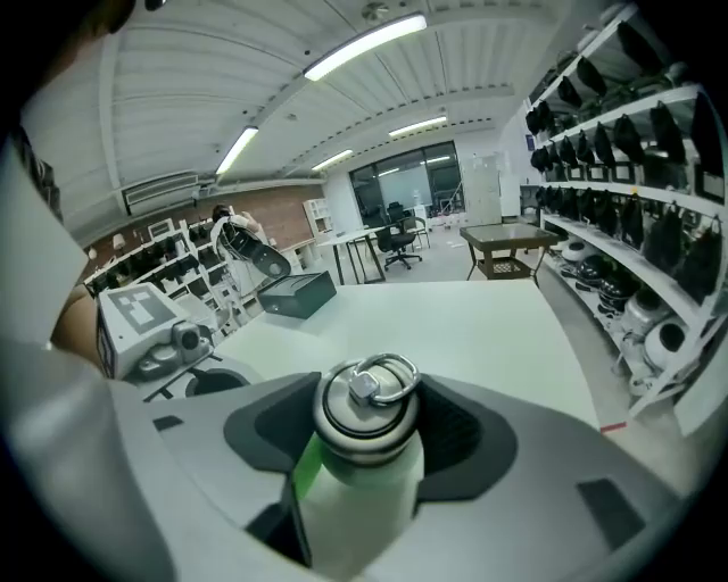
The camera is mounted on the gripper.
is the spot at <386, 277> nearer to camera compared to the spot at <331, 360>
no
Can you measure the spot at <511, 344> to the spot at <366, 317>, in cm?
Just about 28.0 cm.
Depth estimate for the spot at <366, 317>, please. Answer in cm.
Roughly 38.3 cm.
From the camera, how far is the spot at <253, 172>, in cm?
The depth is 334.5 cm.
Looking at this photo, what's the depth of the spot at <209, 273>, in cm?
Depth: 246.4 cm.
Which one is less deep in the scene, the spot at <511, 344> or the spot at <332, 420>?
The spot at <332, 420>, it seems.
